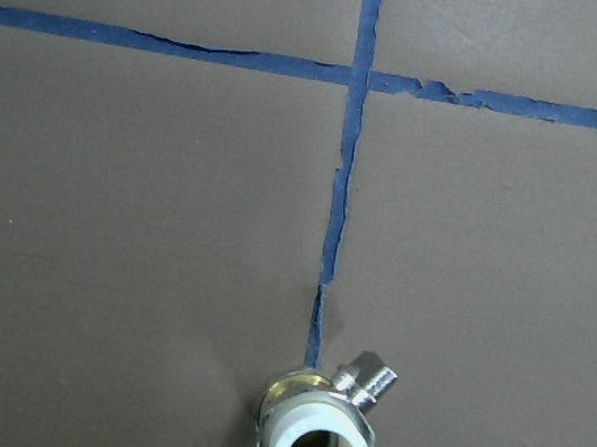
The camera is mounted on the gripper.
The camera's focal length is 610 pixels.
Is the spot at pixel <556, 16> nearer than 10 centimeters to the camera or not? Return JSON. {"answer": false}
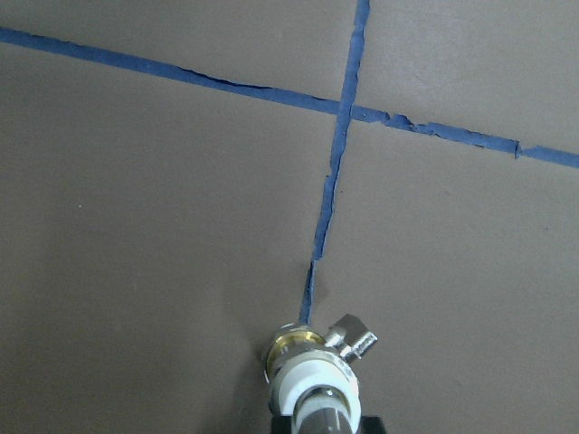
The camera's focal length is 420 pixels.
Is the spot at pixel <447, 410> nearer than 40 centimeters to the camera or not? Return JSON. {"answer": true}
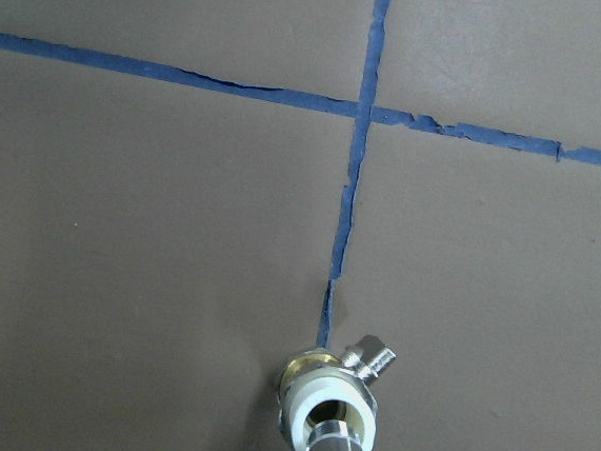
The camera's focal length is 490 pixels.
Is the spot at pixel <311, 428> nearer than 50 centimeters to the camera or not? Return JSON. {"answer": true}
